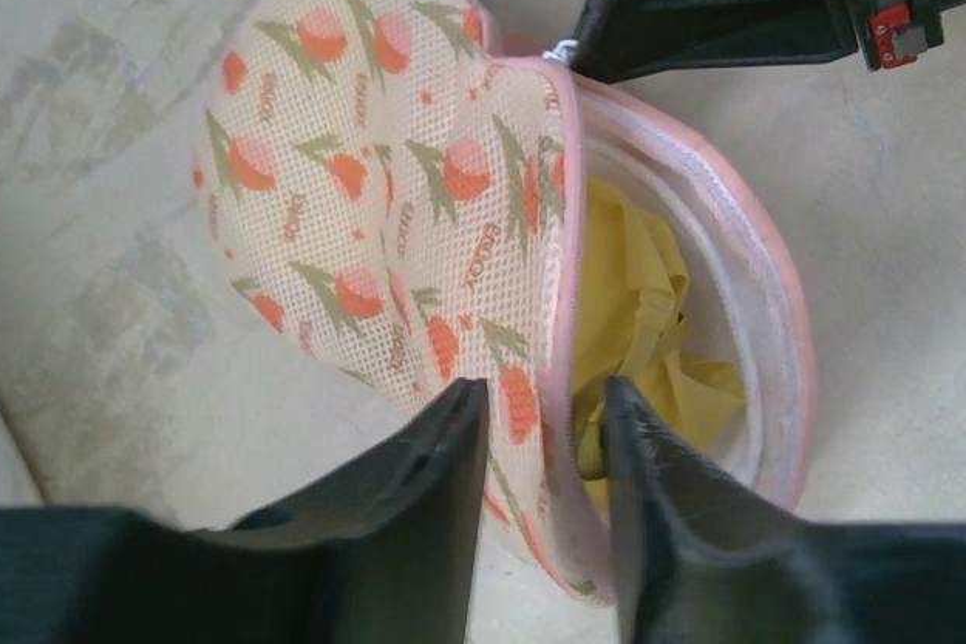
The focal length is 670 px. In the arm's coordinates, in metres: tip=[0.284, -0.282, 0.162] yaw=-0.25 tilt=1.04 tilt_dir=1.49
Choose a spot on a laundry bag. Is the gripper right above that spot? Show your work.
Laundry bag: pixel (404, 149)
Where the gripper would land: (555, 388)
Gap right in the image ≈ -0.082 m
Gap up in the image ≈ 0.092 m
Image right, in the arm's axes = (cos(yaw), sin(yaw)) = (cos(-0.25), sin(-0.25)) = (0.969, -0.247)
Image up, in the arm's axes = (-sin(yaw), cos(yaw)) = (0.247, 0.969)
Move = gap right × image right + gap up × image up = -0.082 × (0.969, -0.247) + 0.092 × (0.247, 0.969) = (-0.057, 0.109) m
Goal = tip + move = (0.284, -0.282) + (-0.057, 0.109) = (0.227, -0.173) m
Distance to move = √((-0.057)² + 0.109²) = 0.123 m
Lined up (within 0.02 m)? 0.123 ≥ 0.02, so no
